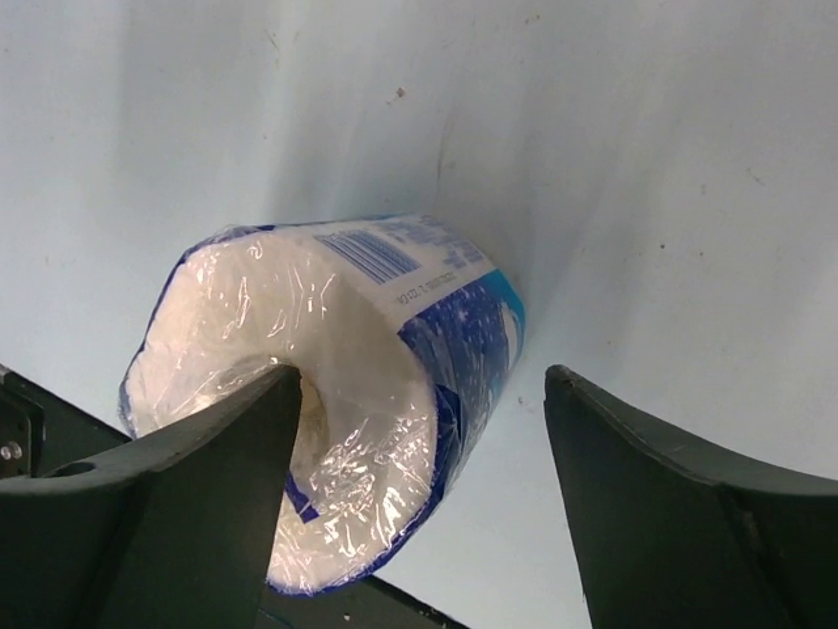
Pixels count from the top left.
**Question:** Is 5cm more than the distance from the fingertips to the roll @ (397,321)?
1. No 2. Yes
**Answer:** 2. Yes

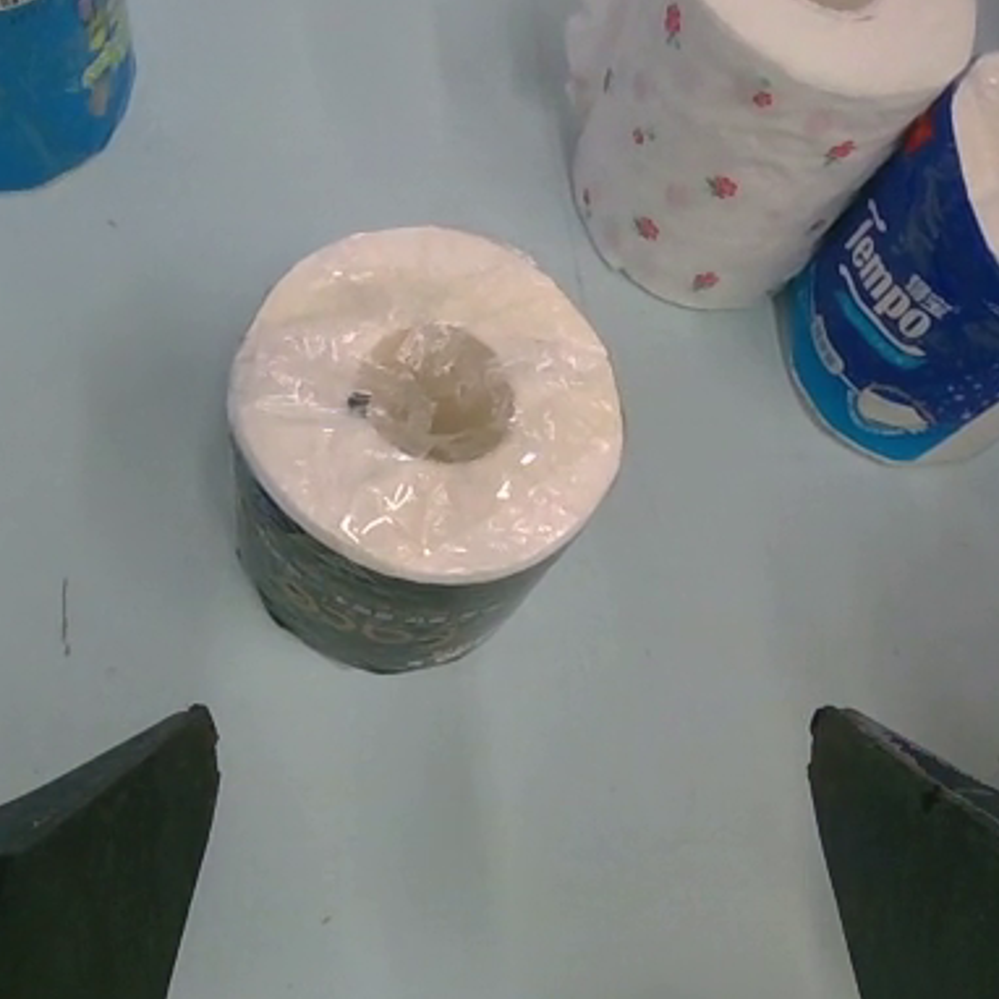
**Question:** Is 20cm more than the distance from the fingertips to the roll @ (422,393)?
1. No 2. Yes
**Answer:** 2. Yes

